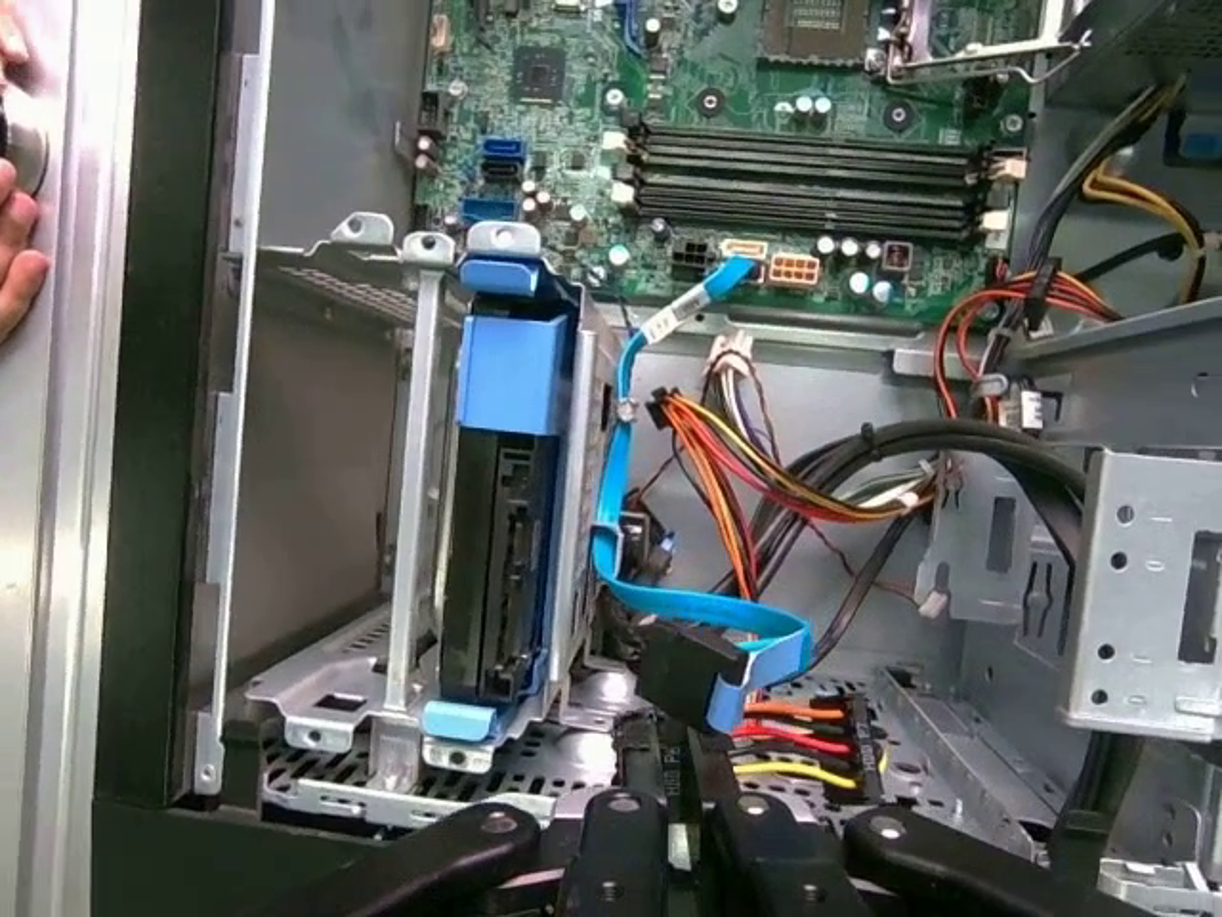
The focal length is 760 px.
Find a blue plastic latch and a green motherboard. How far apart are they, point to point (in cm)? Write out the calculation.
Blue plastic latch: pixel (447, 721), depth ≈ 17.7 cm
Green motherboard: pixel (669, 134), depth ≈ 30.5 cm
Gap in the image plane ≈ 20.4 cm
Depth gap = 30.5 - 17.7 = 12.8 cm
Distance = sqrt(gap in the image plane^2 + depth gap^2) = sqrt(20.4^2 + 12.8^2) = 24.1 cm
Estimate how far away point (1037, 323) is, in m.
0.27
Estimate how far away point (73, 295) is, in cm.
35.6
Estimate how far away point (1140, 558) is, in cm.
16.2
